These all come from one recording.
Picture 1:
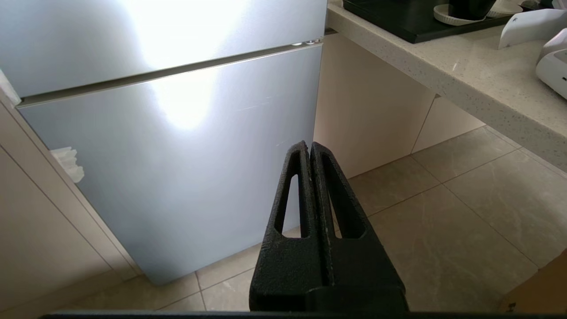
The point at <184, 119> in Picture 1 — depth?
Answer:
That's 0.666 metres.
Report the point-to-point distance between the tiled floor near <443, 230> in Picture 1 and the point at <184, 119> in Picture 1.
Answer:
Somewhere around 1.139 metres.
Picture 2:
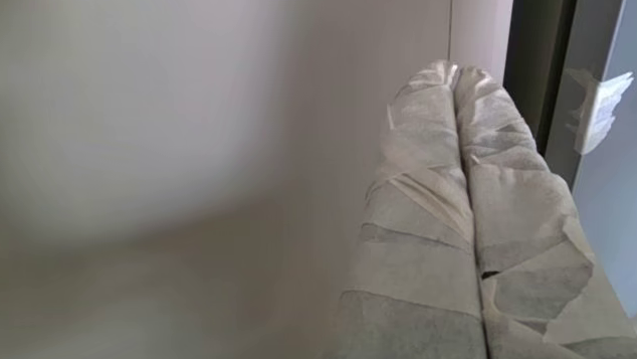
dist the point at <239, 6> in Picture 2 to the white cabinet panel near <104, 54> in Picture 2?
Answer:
About 0.087 metres.
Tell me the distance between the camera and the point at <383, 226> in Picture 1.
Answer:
About 1.228 metres.
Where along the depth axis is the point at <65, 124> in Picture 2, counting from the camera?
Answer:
The camera is 0.437 metres from the point at <65, 124> in Picture 2.
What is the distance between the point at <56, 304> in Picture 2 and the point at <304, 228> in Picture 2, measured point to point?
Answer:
That's roughly 0.209 metres.
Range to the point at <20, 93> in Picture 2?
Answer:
0.409 metres from the camera.
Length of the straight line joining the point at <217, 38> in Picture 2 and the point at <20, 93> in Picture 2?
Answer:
It's about 0.120 metres.
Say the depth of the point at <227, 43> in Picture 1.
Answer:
Looks like 0.606 metres.
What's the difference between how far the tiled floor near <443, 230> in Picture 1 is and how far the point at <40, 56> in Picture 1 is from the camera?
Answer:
Close to 0.749 metres.
